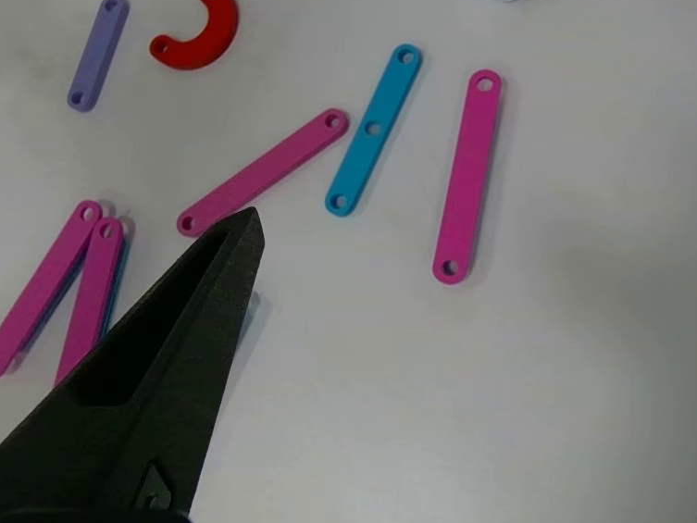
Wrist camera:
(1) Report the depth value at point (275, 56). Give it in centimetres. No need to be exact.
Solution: 42 cm.
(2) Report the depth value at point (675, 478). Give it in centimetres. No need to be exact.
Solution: 29 cm.
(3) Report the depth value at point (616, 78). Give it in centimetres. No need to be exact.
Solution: 34 cm.
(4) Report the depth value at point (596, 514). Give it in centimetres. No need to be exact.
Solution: 30 cm.
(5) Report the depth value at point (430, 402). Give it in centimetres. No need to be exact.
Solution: 34 cm.
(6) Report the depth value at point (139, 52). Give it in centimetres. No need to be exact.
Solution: 45 cm.
